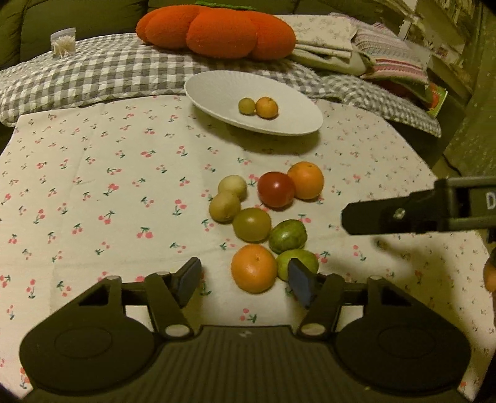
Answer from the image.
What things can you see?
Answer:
Small round fruits in several colours, a white plate, a floral tablecloth, a checked cloth, an orange plush cushion, folded textiles and a black gripper.
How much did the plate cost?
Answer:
Can't tell from the photo.
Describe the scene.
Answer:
A table with a white floral cloth holds a loose group of small red, orange and green fruits, with a white plate holding two more behind them. Beyond the table, a checked cloth, an orange plush cushion and folded textiles lie on what looks like a green sofa. Black gripper fingers reach in from the bottom edge, and another black device part comes in from the right.
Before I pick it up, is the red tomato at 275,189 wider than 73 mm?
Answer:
no
